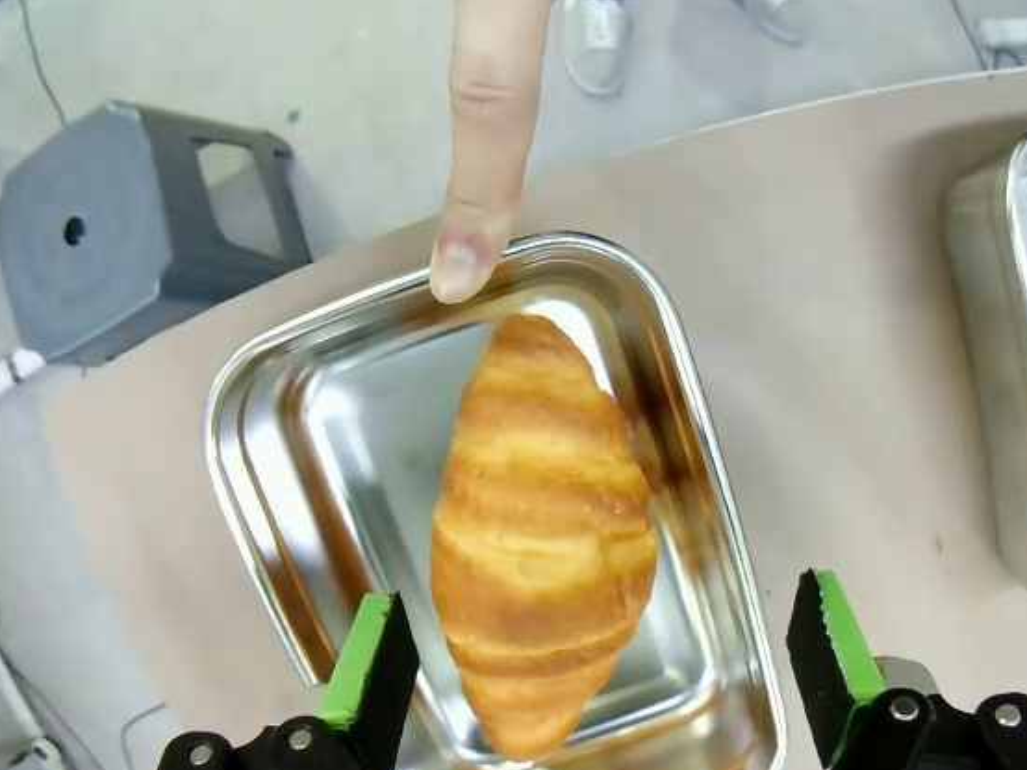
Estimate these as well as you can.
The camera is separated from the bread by 0.177 m.
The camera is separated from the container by 0.172 m.
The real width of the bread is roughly 0.064 m.
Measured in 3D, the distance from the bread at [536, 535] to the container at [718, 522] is 0.048 m.
